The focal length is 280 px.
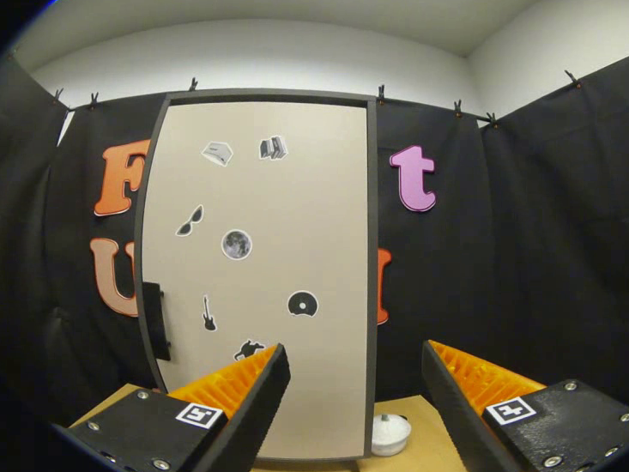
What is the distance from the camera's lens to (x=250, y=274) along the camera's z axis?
1.300ft

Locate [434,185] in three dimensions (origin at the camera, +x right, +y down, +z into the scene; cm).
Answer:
(47.2, -22.4, 98.6)

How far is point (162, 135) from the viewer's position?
0.400 meters

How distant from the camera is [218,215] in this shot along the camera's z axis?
0.399 meters

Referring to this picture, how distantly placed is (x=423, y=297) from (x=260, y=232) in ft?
2.579

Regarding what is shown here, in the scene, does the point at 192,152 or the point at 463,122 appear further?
the point at 463,122

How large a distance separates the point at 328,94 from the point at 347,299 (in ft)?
1.292

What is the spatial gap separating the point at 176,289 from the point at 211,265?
0.078 meters

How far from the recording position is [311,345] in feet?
1.290

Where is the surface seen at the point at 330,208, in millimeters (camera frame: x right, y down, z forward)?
(24, -47, 408)

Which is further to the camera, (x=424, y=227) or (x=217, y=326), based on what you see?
(x=424, y=227)

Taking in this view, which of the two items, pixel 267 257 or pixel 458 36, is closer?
pixel 267 257

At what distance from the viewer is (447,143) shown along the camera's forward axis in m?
1.002

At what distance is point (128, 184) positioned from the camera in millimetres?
864

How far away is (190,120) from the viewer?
0.406 m

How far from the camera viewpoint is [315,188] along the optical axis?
40.9 cm

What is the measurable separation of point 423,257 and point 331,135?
28.51 inches

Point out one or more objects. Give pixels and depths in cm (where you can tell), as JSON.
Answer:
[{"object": "white bowl", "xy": [390, 434]}, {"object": "black handle", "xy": [155, 323], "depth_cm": 35.7}, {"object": "beige door", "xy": [264, 267], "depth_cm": 39.8}]
